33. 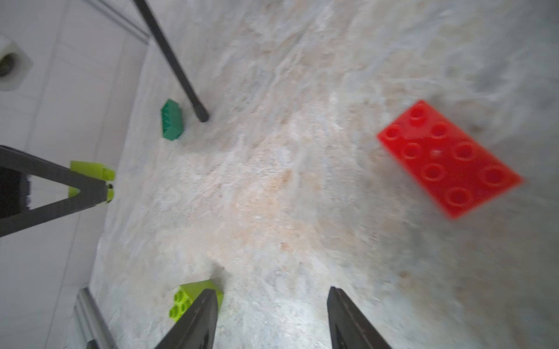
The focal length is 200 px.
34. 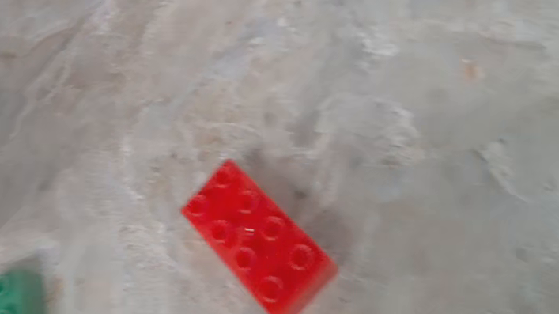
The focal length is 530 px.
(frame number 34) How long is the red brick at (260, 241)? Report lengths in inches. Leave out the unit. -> 2.5
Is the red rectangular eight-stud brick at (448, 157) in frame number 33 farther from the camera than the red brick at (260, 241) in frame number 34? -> nope
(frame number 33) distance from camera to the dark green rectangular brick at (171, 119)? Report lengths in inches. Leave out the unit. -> 13.1
